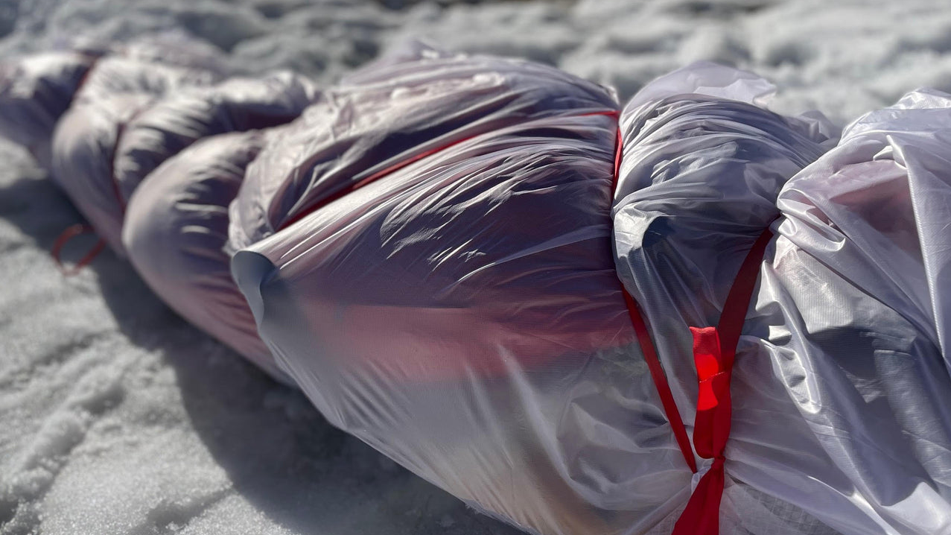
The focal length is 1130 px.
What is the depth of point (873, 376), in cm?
72.4
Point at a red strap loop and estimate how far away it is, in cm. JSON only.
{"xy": [704, 442], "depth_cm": 74.8}
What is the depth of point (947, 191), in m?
0.733
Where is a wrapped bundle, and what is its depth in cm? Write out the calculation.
Pixel: (150, 147)
Edge pixels: (43, 54), (282, 374)
Size in the image = √((282 - 43)² + (374 - 54)²) = 399 px
Actual size ≈ 40.1 cm
Depth = focal length · actual size / size in the image = 1130 · 40.1 / 399 = 113.6 cm
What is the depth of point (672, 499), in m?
0.777
